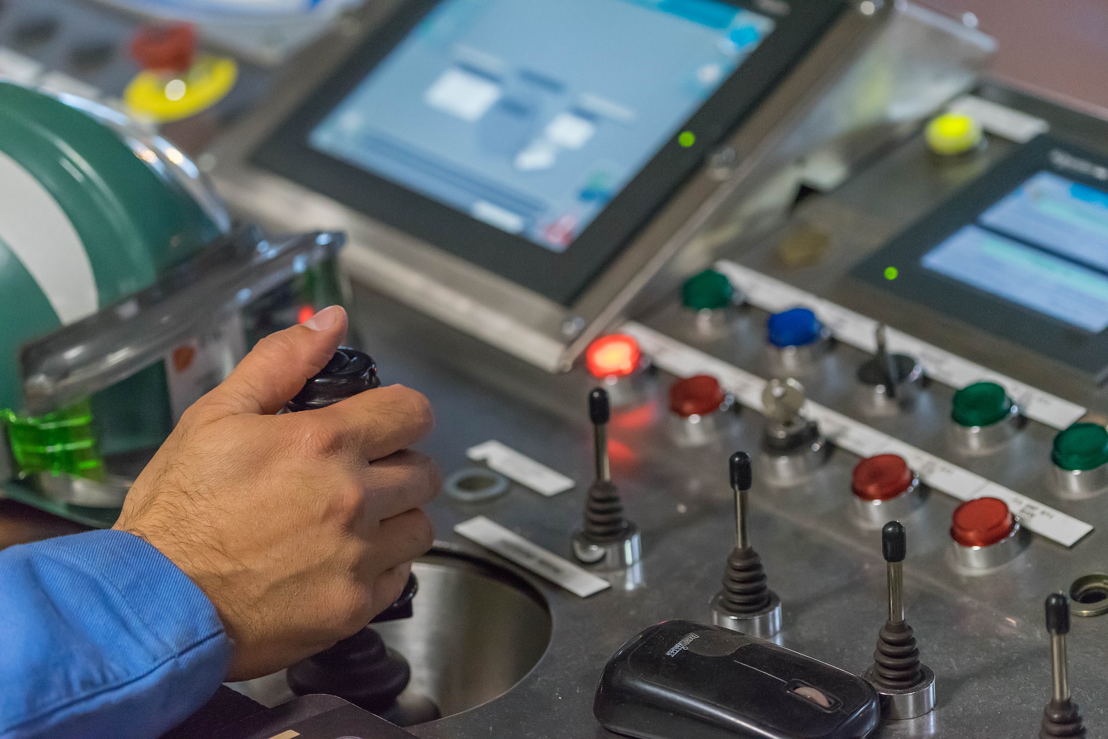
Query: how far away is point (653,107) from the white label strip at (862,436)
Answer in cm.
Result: I get 23.4 centimetres.
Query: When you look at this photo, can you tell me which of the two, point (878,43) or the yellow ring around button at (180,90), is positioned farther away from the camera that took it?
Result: The yellow ring around button at (180,90), it's more distant.
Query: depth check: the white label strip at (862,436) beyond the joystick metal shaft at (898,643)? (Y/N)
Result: Y
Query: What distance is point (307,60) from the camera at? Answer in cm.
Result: Roughly 119.2 centimetres.
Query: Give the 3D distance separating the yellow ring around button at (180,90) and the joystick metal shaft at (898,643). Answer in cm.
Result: About 65.3 centimetres, straight-line.
